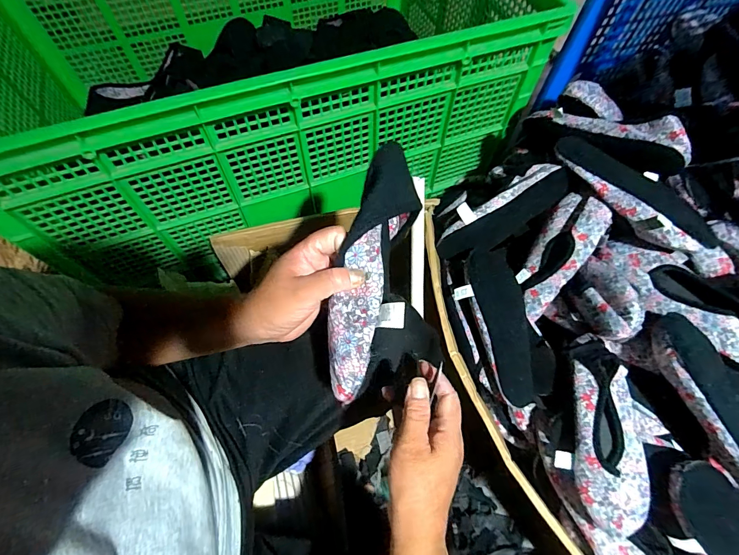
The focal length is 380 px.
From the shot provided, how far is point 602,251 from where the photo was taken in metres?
0.628

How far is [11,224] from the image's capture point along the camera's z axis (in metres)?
0.576

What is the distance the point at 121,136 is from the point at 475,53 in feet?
1.861

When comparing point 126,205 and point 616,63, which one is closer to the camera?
point 126,205

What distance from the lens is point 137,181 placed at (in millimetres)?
603

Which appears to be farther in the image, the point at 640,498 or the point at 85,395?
the point at 640,498

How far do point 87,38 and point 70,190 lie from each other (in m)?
0.599

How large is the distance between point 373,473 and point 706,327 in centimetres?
61.2

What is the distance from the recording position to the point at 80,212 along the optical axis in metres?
0.611

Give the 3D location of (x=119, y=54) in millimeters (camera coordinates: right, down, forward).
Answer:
(-631, -561, 949)

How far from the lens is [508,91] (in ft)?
2.503

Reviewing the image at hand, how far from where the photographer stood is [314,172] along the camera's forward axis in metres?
0.736

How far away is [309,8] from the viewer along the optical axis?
3.511 feet

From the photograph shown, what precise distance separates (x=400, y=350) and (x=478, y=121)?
0.600 m

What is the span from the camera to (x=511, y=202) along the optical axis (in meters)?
0.649

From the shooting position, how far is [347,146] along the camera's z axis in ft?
2.343

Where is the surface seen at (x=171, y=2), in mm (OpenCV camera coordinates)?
(-485, -673, 921)

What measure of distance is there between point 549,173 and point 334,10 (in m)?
0.864

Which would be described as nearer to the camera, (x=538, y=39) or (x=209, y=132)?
(x=209, y=132)

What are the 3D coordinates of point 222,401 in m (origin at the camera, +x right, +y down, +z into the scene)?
(-0.165, 0.139, 0.423)

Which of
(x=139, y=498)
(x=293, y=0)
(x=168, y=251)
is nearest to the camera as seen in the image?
(x=139, y=498)

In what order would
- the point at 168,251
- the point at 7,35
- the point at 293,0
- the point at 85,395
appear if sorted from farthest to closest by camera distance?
the point at 293,0 → the point at 7,35 → the point at 168,251 → the point at 85,395

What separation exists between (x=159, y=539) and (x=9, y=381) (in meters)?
0.157
